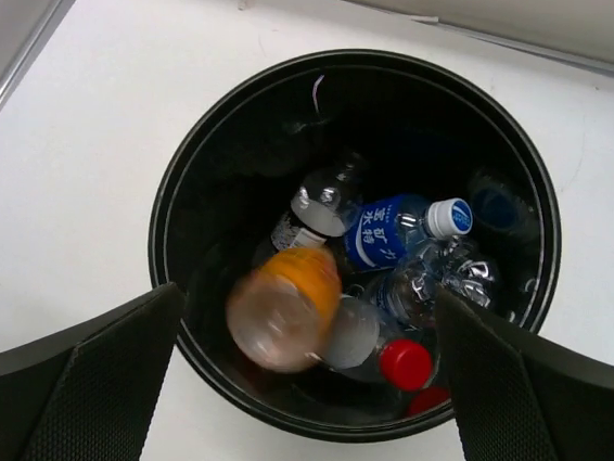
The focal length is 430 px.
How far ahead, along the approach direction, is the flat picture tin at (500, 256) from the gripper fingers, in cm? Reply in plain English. The camera can't see the flat picture tin from here.
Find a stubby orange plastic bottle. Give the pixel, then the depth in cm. (281, 316), 29.6 centimetres
